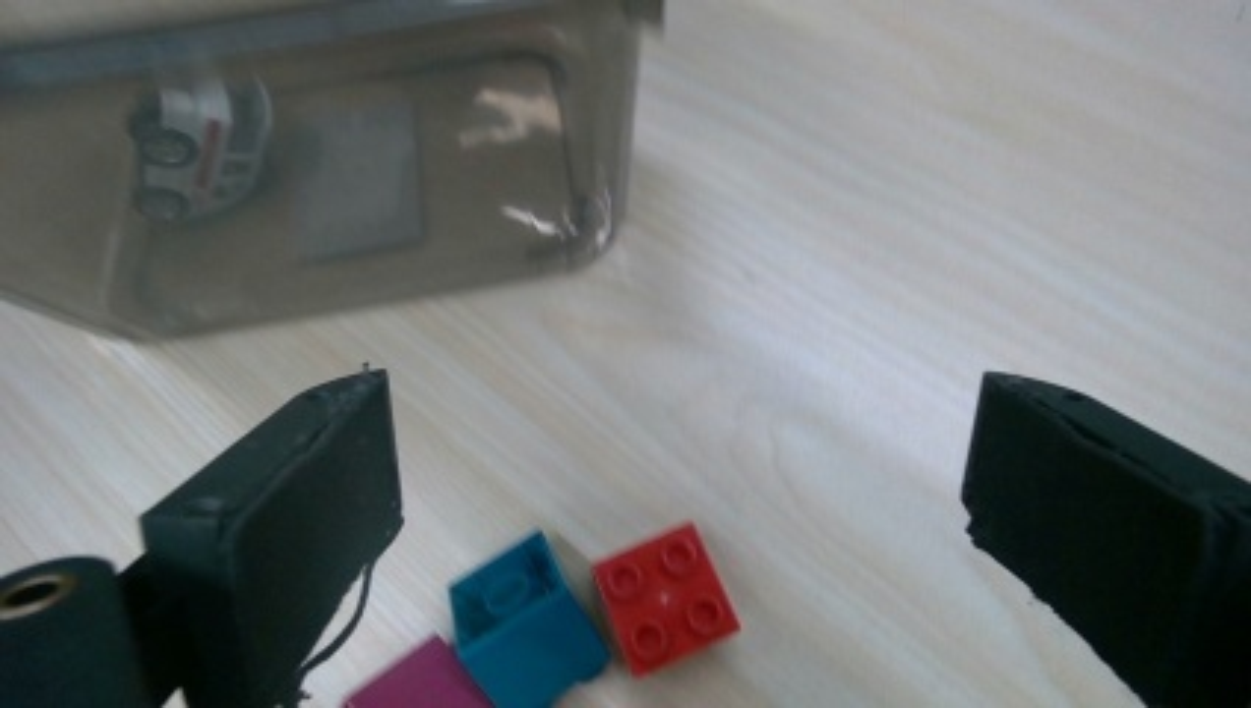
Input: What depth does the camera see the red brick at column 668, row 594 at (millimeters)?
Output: 175 mm
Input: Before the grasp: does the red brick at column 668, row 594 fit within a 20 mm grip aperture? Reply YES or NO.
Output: NO
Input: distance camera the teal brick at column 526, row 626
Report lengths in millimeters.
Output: 164 mm
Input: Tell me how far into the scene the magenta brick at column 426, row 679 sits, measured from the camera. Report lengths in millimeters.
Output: 168 mm
